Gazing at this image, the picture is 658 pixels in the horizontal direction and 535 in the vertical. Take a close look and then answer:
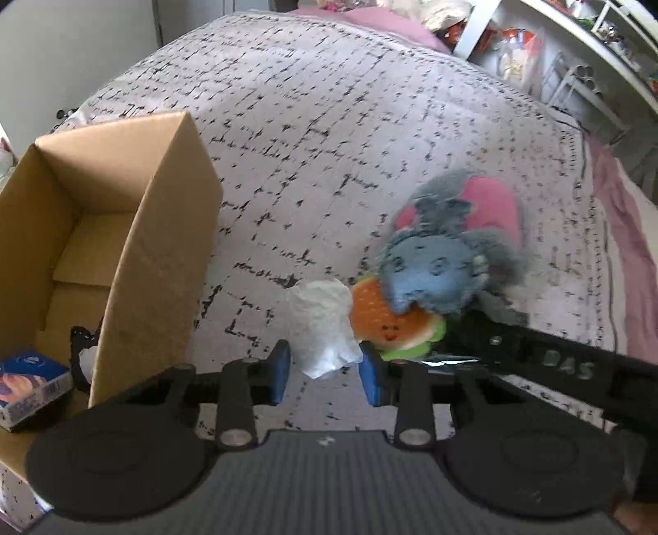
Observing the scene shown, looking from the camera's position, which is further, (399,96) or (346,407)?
(399,96)

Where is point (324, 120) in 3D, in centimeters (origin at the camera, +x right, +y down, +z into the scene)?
(-0.2, -15.9, 28.8)

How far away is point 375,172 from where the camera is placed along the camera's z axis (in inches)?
10.00

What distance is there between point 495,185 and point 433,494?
17.7 cm

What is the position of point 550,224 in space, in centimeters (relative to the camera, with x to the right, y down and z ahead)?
(24.2, -5.4, 26.3)

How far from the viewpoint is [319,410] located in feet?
0.55

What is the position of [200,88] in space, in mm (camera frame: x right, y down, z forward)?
(-158, -235, 311)

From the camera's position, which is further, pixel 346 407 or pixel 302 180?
pixel 302 180

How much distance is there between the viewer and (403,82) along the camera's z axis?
354mm

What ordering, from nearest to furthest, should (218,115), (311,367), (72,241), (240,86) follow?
1. (311,367)
2. (72,241)
3. (218,115)
4. (240,86)

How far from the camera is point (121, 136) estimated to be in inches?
5.78

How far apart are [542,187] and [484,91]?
21.5 centimetres

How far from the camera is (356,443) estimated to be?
0.192 feet

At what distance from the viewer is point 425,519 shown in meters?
0.04

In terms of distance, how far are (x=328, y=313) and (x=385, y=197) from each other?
0.14m

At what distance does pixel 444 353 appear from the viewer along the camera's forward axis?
16.5 cm

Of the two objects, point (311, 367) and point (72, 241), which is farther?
point (72, 241)

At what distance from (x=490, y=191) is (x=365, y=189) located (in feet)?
0.35

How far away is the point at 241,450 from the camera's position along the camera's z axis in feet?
0.18

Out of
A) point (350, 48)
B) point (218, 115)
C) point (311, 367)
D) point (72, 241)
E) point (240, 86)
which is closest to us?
point (311, 367)

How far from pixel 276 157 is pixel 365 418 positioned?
0.22 metres

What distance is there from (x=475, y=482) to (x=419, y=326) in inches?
4.77

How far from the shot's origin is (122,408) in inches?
2.40
